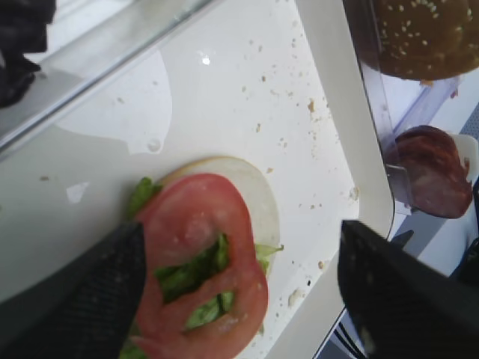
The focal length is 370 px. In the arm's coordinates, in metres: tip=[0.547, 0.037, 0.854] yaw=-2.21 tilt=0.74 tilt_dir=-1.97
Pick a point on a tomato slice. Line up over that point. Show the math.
Tomato slice: pixel (202, 206)
Going straight down, the gripper lands at: (181, 217)
Error right in the picture ~ 0.011 m
Error up in the picture ~ 0.002 m
Picture right, in the arm's axes = (cos(yaw), sin(yaw)) = (cos(-2.21), sin(-2.21)) = (-0.597, -0.803)
Picture up, in the arm's axes = (-sin(yaw), cos(yaw)) = (0.803, -0.597)
Move = error right * picture right + error up * picture up = 0.011 * (-0.597, -0.803) + 0.002 * (0.803, -0.597) = (-0.005, -0.010) m
New position = tip + move = (0.547, 0.037) + (-0.005, -0.010) = (0.542, 0.027) m
Distance to move = sqrt((-0.005)**2 + (-0.010)**2) = 0.011 m
Lined up before moving (within 0.02 m)? 0.011 < 0.02, so yes
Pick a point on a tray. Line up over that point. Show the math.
Tray: pixel (233, 87)
Going straight down, the gripper lands at: (181, 217)
Error right in the picture ~ 0.050 m
Error up in the picture ~ 0.050 m
Picture right, in the arm's axes = (cos(yaw), sin(yaw)) = (cos(-2.21), sin(-2.21)) = (-0.597, -0.803)
Picture up, in the arm's axes = (-sin(yaw), cos(yaw)) = (0.803, -0.597)
Move = error right * picture right + error up * picture up = 0.050 * (-0.597, -0.803) + 0.050 * (0.803, -0.597) = (0.010, -0.070) m
New position = tip + move = (0.547, 0.037) + (0.010, -0.070) = (0.557, -0.033) m
Distance to move = sqrt(0.010**2 + (-0.070)**2) = 0.071 m
Lined up before moving (within 0.02 m)? 0.071 >= 0.02, so no
